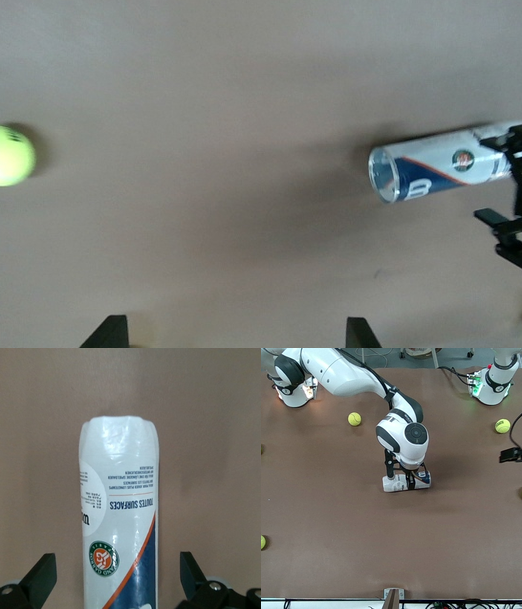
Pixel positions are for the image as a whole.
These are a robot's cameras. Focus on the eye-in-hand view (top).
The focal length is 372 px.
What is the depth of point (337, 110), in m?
0.487
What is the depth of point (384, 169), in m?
0.466
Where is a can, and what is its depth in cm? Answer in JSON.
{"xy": [439, 162], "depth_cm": 44.9}
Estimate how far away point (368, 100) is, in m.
0.489
